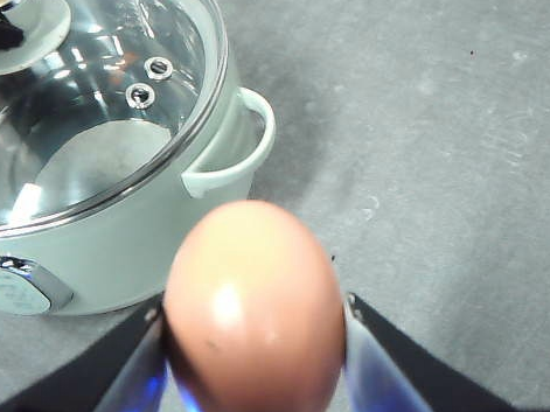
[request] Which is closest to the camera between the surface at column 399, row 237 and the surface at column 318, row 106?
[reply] The surface at column 399, row 237.
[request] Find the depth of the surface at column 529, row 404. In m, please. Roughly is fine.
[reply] 0.33 meters.
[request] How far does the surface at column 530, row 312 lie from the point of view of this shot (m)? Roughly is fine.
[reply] 0.36 meters.
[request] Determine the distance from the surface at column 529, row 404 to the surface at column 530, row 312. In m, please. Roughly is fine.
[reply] 0.06 meters.
